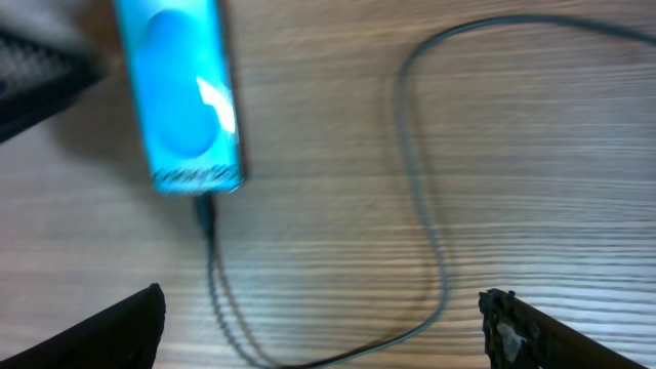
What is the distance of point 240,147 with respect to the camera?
0.772 ft

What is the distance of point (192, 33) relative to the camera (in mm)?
212

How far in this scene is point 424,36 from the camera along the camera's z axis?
20.1 cm

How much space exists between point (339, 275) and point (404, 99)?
0.133 metres

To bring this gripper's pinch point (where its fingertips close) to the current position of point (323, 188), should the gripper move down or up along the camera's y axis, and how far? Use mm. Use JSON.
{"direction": "up", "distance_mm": 32}

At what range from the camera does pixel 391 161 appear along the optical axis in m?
0.222

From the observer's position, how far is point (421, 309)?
24.4 cm

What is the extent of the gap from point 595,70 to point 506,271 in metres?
0.135

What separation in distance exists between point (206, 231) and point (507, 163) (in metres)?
0.218

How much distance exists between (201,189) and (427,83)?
6.67 inches

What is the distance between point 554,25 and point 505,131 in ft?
0.210

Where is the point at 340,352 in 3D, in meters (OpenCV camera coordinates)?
(0.013, 0.134, 0.264)

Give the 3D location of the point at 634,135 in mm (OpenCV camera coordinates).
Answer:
(185, -29, 197)

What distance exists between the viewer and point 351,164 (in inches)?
8.91

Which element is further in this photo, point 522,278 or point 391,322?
point 391,322

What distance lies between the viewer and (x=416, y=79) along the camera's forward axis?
20.7cm

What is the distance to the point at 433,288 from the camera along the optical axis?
23.9 cm

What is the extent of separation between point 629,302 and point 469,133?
0.158m

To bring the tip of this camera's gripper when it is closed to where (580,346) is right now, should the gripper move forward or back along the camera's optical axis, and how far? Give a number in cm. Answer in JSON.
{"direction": "back", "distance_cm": 3.3}

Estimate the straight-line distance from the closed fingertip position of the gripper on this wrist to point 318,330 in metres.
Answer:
0.186

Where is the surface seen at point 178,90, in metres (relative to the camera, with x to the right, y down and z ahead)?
(-0.099, -0.063, 0.225)

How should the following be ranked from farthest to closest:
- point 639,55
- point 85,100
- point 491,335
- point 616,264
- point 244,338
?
point 244,338 → point 85,100 → point 616,264 → point 639,55 → point 491,335

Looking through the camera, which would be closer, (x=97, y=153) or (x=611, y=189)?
(x=611, y=189)

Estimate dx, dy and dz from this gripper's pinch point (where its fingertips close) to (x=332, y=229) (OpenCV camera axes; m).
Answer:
(0.006, -0.002, 0.145)

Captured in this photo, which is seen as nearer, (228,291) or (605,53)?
(605,53)

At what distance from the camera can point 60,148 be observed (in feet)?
0.844

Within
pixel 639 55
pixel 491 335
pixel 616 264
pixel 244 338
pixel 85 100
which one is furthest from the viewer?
pixel 244 338
